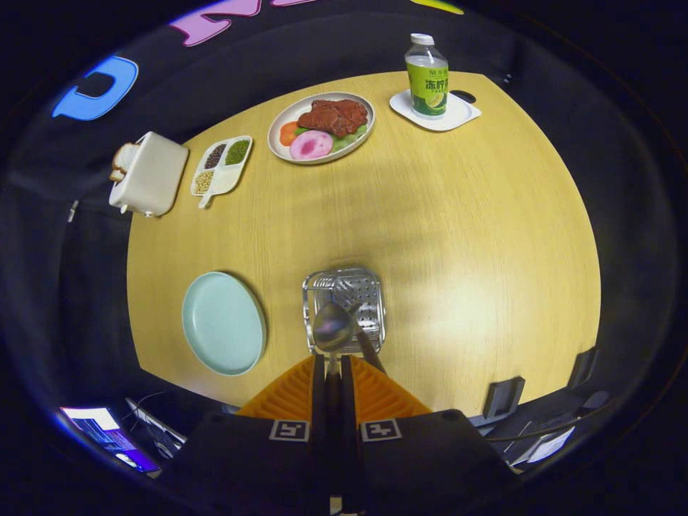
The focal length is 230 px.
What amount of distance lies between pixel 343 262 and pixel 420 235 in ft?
0.38

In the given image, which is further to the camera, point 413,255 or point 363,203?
point 363,203

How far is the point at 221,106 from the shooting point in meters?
0.46

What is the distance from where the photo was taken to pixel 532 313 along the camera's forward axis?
0.24 m

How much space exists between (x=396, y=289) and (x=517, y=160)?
32.8 centimetres

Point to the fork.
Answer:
(371, 351)

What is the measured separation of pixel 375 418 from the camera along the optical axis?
0.07 meters

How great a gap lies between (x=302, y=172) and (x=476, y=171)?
288mm

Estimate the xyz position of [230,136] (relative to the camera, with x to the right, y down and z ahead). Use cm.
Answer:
(-28.9, -36.6, 48.1)

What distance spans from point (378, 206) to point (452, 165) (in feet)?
0.47

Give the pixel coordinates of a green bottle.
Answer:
[427, 77]

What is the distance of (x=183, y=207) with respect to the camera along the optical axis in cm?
47.0

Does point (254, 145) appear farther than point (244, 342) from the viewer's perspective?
Yes

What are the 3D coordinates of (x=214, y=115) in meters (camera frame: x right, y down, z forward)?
(-0.372, -0.492, 0.488)

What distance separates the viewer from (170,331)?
16.64 inches

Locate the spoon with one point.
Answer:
(334, 325)

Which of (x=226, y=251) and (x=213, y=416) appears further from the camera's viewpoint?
(x=226, y=251)

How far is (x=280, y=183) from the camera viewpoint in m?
0.39

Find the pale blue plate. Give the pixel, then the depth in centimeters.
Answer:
(223, 322), 37.1 centimeters

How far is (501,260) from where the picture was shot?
268 mm

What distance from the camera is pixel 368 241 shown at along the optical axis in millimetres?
326

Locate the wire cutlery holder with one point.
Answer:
(345,287)
